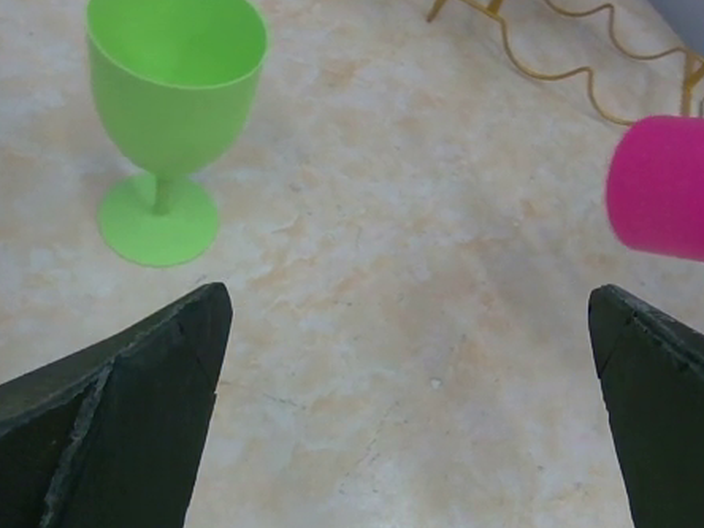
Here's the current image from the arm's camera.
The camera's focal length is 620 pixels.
The z-distance from the camera to the spot at (614, 13) is seven hundred seventy millimetres.
For the spot at (251, 175) versus the spot at (382, 501), the deeper object is the spot at (251, 175).
Comparing the spot at (466, 121) with the spot at (143, 262), the object at greater depth is the spot at (466, 121).
The z-distance from the camera to the spot at (671, 43) is seven hundred eighty millimetres.
The estimated depth of the spot at (148, 465) from the camera is one hundred ten millimetres.
